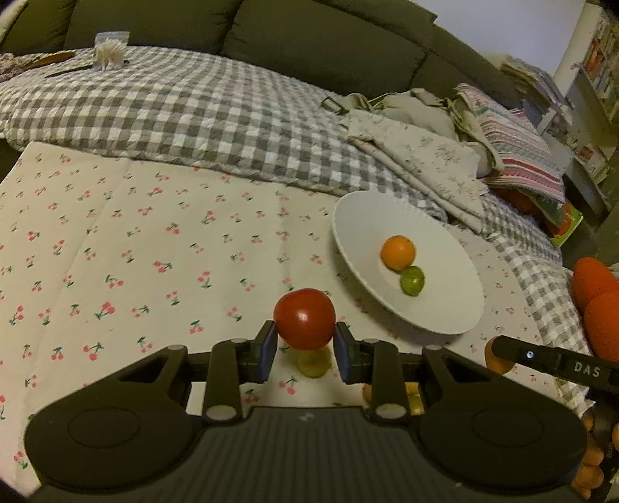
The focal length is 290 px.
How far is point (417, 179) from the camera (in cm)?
45.1
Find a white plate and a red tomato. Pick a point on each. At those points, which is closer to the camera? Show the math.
White plate: pixel (450, 303), depth ≈ 31.3 cm
Red tomato: pixel (304, 315), depth ≈ 14.9 cm
Comparison: 14.9 < 31.3
Closer: red tomato
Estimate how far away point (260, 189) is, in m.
0.351
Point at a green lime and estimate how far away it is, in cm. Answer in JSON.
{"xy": [411, 280], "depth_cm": 30.6}
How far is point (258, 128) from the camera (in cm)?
36.2
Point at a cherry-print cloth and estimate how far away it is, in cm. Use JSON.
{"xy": [123, 259], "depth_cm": 22.3}
